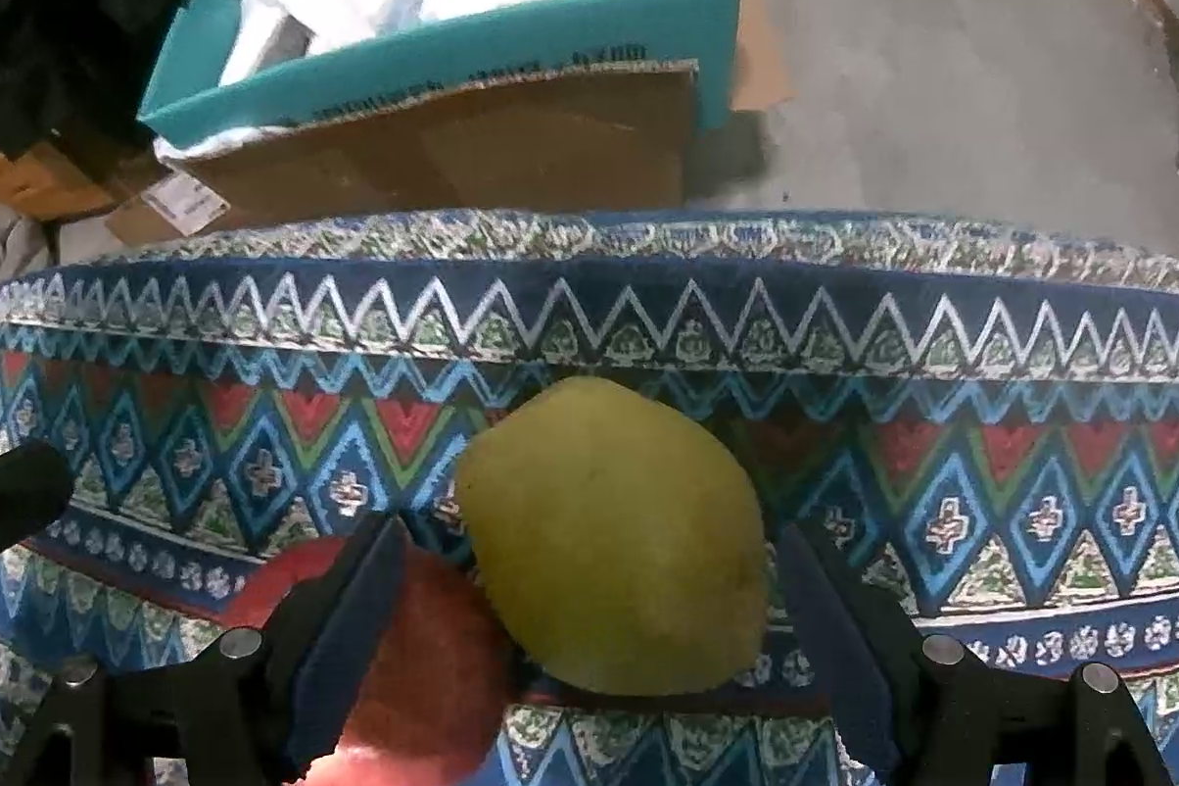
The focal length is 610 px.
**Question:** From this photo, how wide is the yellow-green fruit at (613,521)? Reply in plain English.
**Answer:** Approximately 0.060 m.

